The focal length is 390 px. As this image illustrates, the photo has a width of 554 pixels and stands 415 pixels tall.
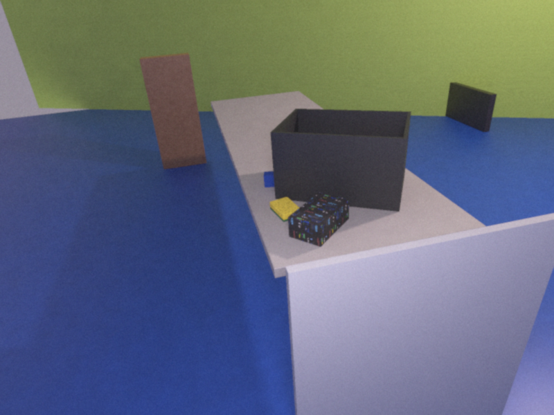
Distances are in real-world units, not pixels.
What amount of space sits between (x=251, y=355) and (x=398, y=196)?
819 mm

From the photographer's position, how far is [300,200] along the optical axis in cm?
121.5

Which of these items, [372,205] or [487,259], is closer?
[487,259]

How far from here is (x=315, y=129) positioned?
53.27 inches

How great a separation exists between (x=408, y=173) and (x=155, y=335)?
1.17 meters

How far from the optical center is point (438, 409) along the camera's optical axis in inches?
40.16

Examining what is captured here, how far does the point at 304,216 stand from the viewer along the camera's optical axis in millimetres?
1009

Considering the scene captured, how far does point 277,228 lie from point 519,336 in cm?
65.9

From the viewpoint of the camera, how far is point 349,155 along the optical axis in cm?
109.2

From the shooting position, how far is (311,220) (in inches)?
39.04

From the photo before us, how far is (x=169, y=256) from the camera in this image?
2.06 metres

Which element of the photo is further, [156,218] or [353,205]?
[156,218]

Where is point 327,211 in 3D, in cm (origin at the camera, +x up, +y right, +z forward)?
(-1.2, 13.4, 102.3)

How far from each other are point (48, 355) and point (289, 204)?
1.17 m

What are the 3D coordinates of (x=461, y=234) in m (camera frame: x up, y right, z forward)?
(-0.053, 0.361, 0.761)

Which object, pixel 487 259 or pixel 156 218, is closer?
pixel 487 259

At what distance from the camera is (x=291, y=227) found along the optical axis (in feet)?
3.36
